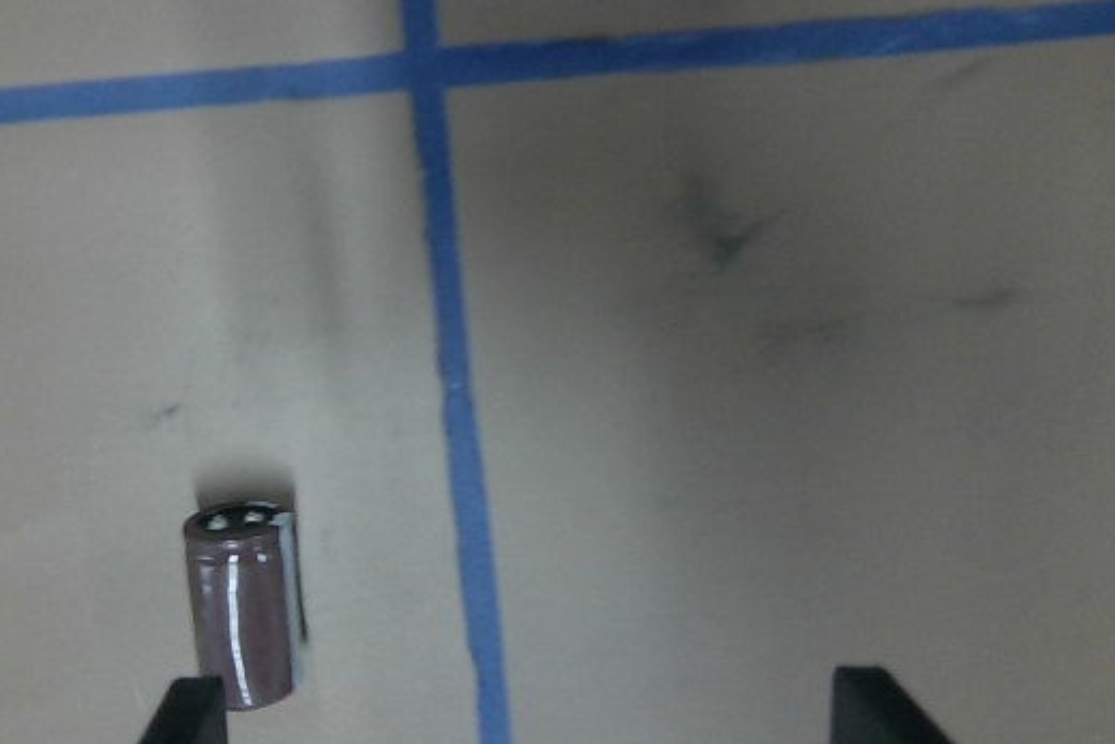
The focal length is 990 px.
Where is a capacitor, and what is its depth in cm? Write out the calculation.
Location: (239, 545)
Edge pixels: (238, 502), (252, 707)
Size in the image = sqrt((252 - 238)^2 + (707 - 502)^2) = 205 px
Real size: about 5.6 cm
Distance from the camera = focal length * real size / size in the image = 990 * 5.6 / 205 = 27.0 cm
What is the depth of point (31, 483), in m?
0.293
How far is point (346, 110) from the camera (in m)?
0.271
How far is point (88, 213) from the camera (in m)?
0.278
